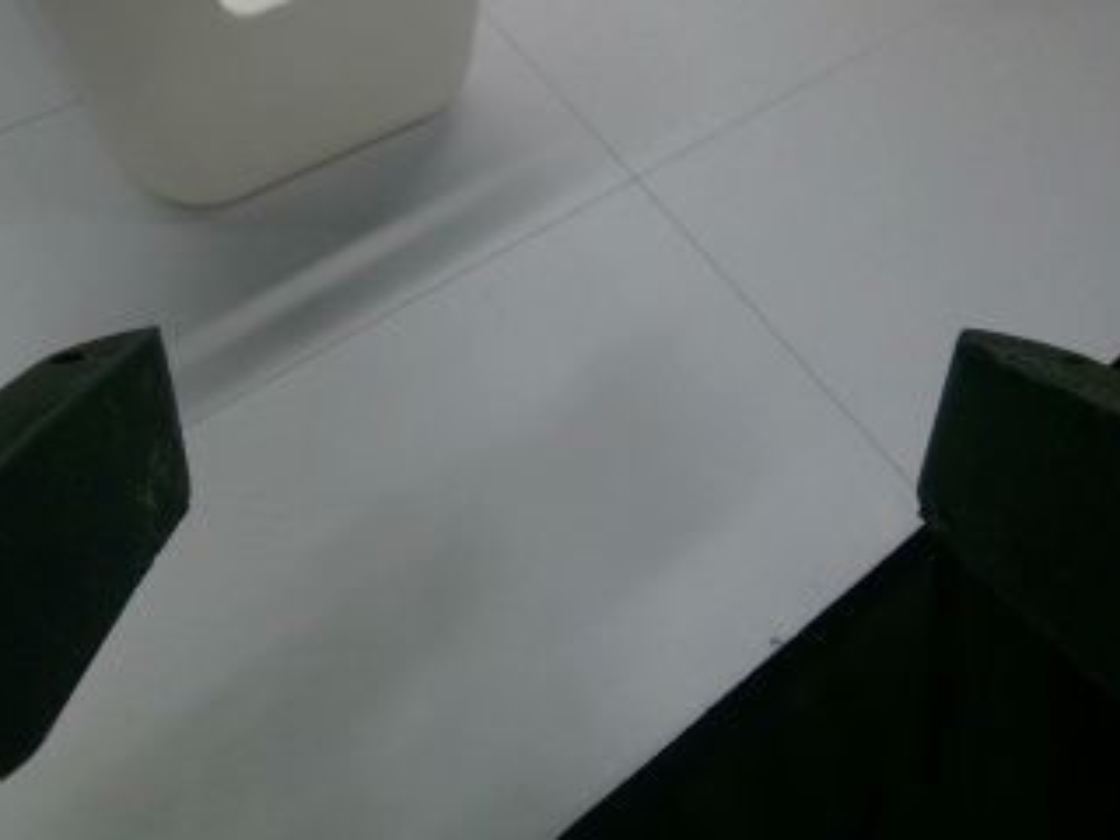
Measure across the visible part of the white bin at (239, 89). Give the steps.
Physical span ≈ 8.2 cm
Edge pixels: (85, 101), (449, 101)
Span in the image = 449 - 85 = 364 px
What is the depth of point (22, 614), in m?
0.06
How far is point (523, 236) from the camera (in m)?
0.19
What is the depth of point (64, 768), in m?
0.13
